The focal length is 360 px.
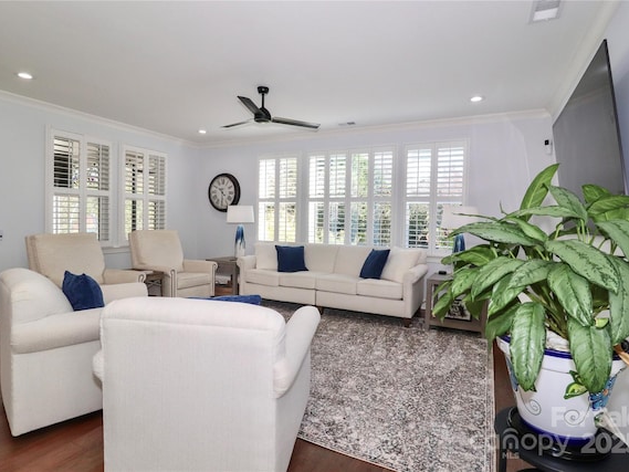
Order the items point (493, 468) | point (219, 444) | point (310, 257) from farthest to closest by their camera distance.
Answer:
point (310, 257)
point (493, 468)
point (219, 444)

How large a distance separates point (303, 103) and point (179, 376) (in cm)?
358

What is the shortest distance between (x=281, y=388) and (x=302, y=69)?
2871mm

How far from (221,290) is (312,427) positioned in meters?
4.26

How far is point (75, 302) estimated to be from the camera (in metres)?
2.27

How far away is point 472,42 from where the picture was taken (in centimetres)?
281

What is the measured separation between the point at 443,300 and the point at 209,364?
3.00 feet

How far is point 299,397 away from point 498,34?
2850mm

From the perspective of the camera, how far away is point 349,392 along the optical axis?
2576 millimetres

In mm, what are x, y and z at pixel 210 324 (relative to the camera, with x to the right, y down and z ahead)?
(-398, 339, 1390)

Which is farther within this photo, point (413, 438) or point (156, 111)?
point (156, 111)

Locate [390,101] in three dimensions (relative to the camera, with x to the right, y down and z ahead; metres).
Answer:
(0.88, -1.55, 4.19)

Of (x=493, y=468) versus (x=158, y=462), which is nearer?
(x=158, y=462)

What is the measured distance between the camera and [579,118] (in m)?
2.33

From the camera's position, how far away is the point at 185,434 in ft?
4.83

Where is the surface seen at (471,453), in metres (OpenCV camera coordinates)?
(0.83, 1.15, 1.93)

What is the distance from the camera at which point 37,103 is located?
14.4ft

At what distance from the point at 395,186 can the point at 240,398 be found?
434cm

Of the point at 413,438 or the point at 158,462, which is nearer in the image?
the point at 158,462

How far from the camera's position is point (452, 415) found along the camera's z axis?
2315 mm

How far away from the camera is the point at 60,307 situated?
2.14 m

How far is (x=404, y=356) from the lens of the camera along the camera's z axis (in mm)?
3315

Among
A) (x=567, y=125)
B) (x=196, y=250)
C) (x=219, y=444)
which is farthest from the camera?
(x=196, y=250)
